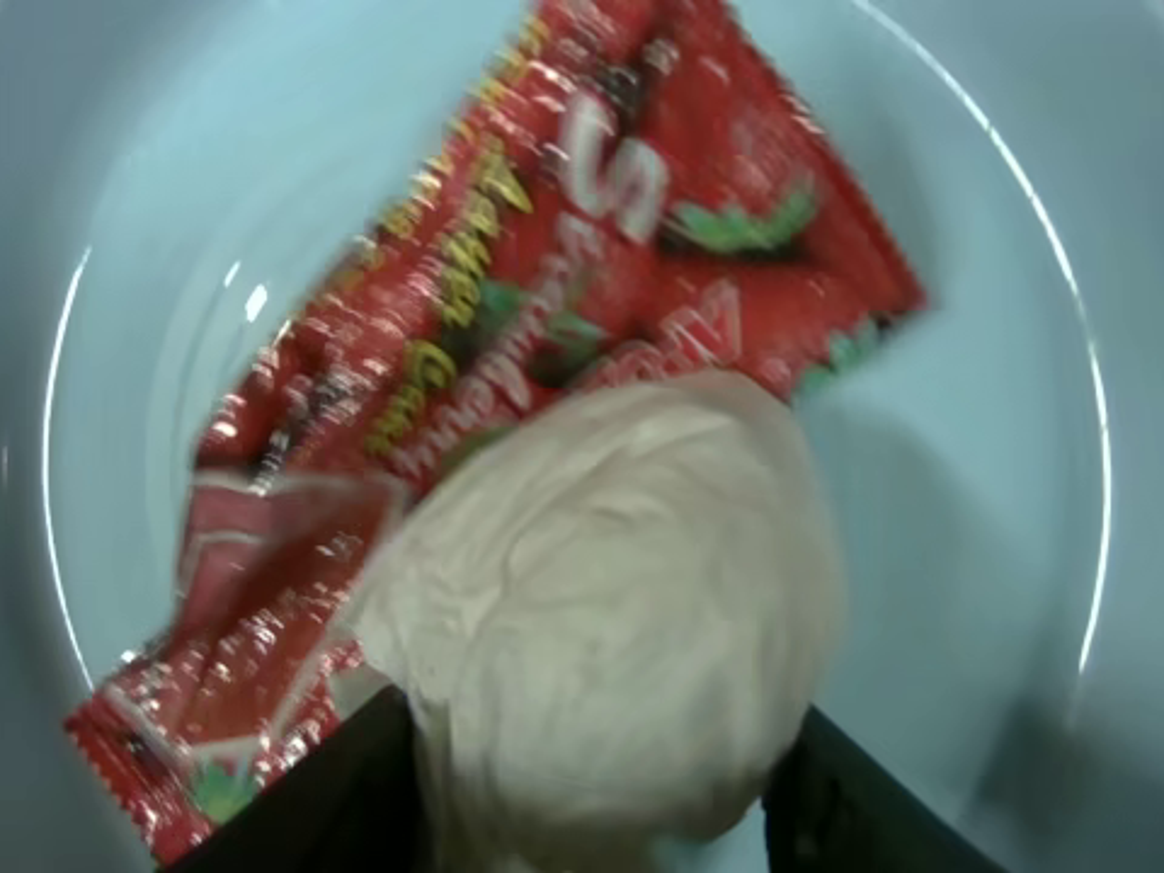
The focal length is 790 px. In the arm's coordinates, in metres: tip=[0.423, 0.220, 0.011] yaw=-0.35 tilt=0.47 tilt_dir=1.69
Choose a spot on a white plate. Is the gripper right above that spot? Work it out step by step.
White plate: pixel (1073, 447)
Where the gripper would land: (587, 723)
Error right in the picture ≈ 0.054 m
Error up in the picture ≈ 0.033 m
Picture right, in the arm's axes = (cos(yaw), sin(yaw)) = (cos(-0.35), sin(-0.35)) = (0.939, -0.343)
Picture up, in the arm's axes = (-sin(yaw), cos(yaw)) = (0.343, 0.939)
Move = error right · picture right + error up · picture up = 0.054 · (0.939, -0.343) + 0.033 · (0.343, 0.939) = (0.062, 0.012) m
Goal = tip + move = (0.423, 0.220) + (0.062, 0.012) = (0.485, 0.232) m
Distance to move = √(0.062² + 0.012²) = 0.063 m
Lined up (within 0.02 m)? 0.063 ≥ 0.02, so no
